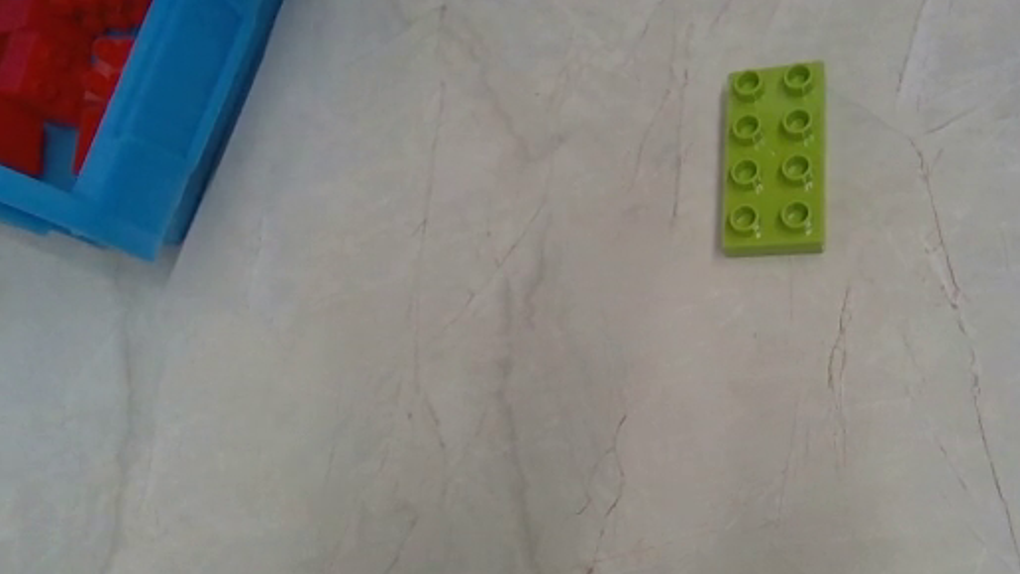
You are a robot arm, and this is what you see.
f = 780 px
Suppose the green brick at x=777, y=105 and the red lego at x=0, y=129 trade spots. Would the green brick at x=777, y=105 then be the one farther right in the image?
Answer:
No.
From the camera's viewpoint, on which side of the green brick at x=777, y=105 is the red lego at x=0, y=129 not located: left or right?
Answer:
Right.
